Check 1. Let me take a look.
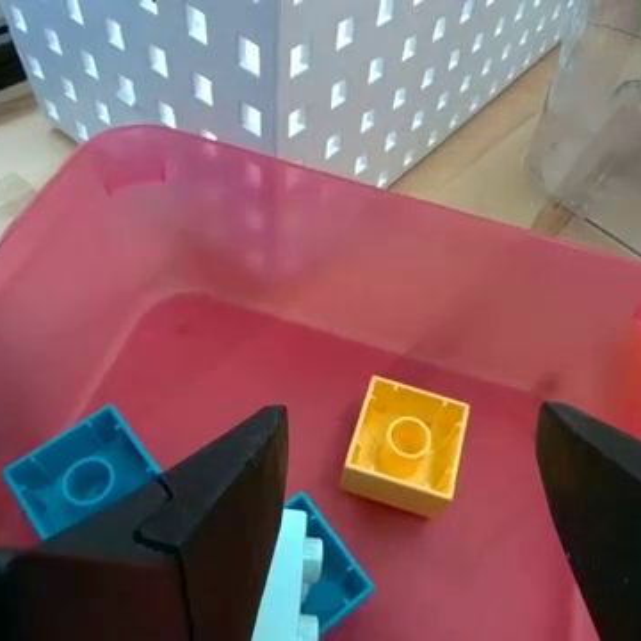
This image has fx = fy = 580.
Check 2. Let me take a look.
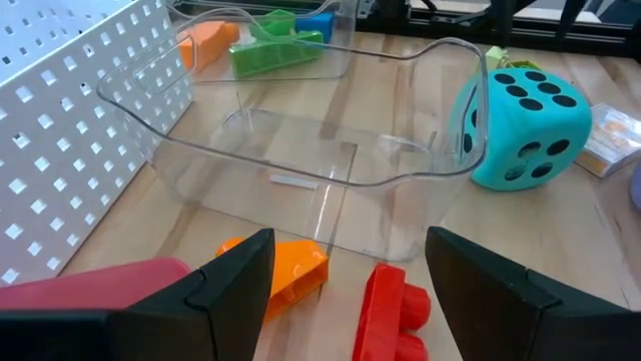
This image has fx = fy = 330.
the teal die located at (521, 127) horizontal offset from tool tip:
14 cm right
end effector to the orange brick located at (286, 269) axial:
8 cm
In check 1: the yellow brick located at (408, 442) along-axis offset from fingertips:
6 cm
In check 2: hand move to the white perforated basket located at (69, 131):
19 cm left, then 1 cm up, then 13 cm forward
